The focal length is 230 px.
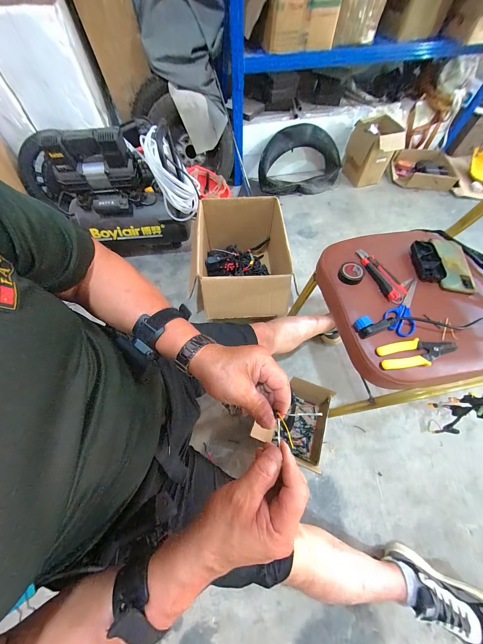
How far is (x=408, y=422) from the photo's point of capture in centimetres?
78.4

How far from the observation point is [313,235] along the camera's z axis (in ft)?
3.99

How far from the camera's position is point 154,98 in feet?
3.47

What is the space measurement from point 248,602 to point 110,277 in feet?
2.83

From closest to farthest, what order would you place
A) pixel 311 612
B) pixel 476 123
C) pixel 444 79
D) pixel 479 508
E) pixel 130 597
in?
pixel 130 597
pixel 311 612
pixel 479 508
pixel 444 79
pixel 476 123

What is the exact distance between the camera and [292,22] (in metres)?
0.81

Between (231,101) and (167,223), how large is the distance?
823 mm

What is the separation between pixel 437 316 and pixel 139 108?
151.8 centimetres

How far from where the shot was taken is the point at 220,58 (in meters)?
1.01

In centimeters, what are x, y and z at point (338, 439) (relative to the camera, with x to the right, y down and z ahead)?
(32.8, 39.7, 76.2)

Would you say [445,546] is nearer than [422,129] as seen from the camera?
Yes

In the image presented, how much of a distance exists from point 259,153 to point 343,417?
1406 mm

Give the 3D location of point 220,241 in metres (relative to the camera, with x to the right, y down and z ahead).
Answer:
(-0.096, -0.371, 1.039)

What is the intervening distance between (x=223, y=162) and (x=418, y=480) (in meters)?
1.57

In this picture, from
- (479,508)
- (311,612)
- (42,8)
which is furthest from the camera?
(42,8)

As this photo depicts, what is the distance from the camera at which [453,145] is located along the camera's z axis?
1390 millimetres

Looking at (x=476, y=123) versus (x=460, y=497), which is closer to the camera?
(x=460, y=497)

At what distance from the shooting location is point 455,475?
0.71 m

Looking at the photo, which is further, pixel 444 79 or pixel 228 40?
pixel 444 79

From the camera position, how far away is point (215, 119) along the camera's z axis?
113.1 centimetres

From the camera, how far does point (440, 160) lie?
142.2 cm

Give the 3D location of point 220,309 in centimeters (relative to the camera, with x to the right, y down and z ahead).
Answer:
(-7.2, -4.1, 76.1)

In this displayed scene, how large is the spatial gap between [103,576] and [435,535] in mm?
872
